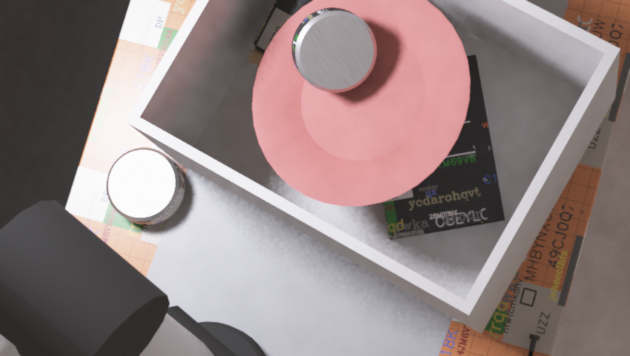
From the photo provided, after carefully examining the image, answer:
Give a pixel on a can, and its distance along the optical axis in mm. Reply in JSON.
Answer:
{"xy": [333, 50], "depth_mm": 1701}

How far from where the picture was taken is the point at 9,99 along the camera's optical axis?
7.396 feet

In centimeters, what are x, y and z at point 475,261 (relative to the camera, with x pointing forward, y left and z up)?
(182.7, -17.6, -9.2)

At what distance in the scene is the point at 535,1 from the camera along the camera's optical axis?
1.871 metres

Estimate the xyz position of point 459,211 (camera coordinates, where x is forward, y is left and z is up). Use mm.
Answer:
(1825, -159, -37)

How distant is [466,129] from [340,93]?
0.172m

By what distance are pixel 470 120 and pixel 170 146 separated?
0.359 meters

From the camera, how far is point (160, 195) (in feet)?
6.109

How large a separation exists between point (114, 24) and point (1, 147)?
387 mm

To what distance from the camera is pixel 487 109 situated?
1.855 m

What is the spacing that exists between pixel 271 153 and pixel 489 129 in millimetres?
262

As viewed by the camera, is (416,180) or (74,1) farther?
(74,1)

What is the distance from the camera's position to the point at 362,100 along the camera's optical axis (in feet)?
5.698

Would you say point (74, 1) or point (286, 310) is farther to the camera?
point (74, 1)

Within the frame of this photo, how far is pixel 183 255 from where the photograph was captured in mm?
1882

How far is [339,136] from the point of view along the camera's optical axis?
1.737m

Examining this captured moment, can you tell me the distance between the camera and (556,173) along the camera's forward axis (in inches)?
65.81
